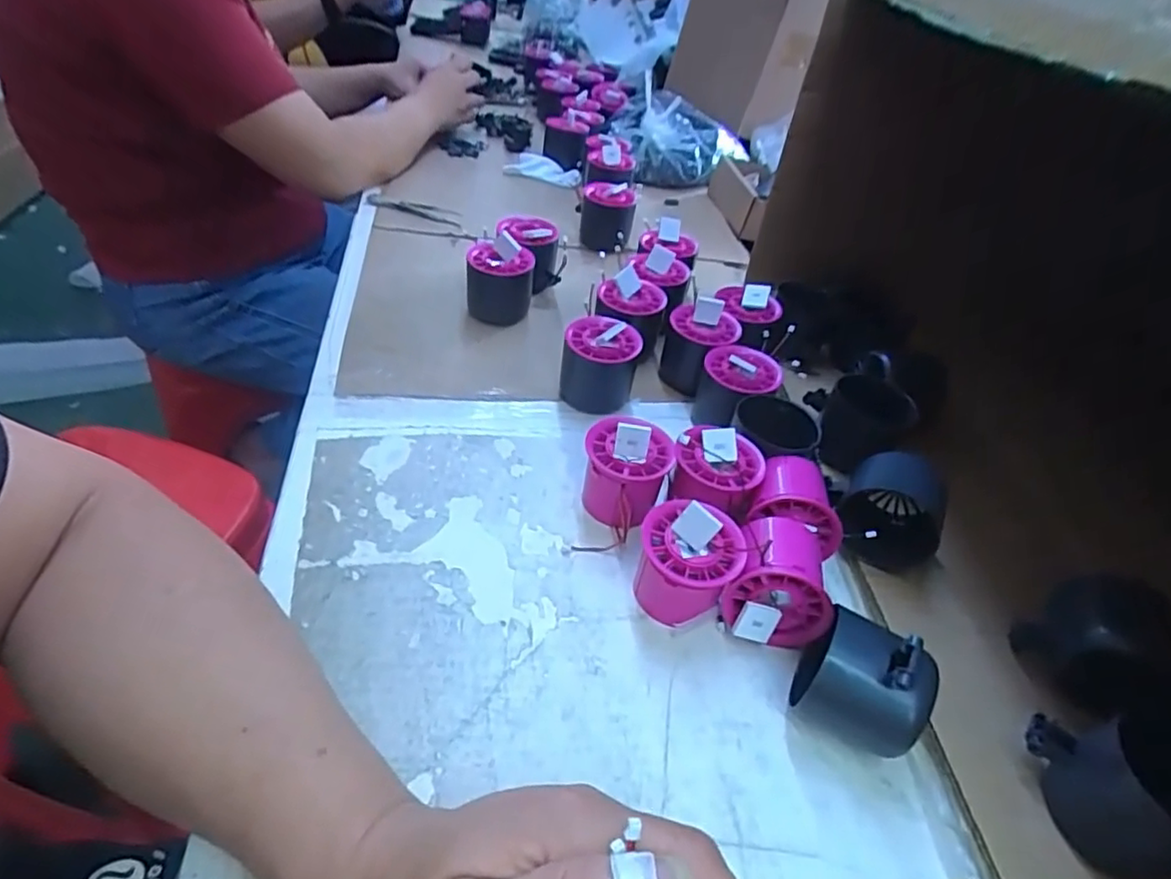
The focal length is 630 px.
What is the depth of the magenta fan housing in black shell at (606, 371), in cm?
47.7
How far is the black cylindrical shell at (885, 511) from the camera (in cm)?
39.5
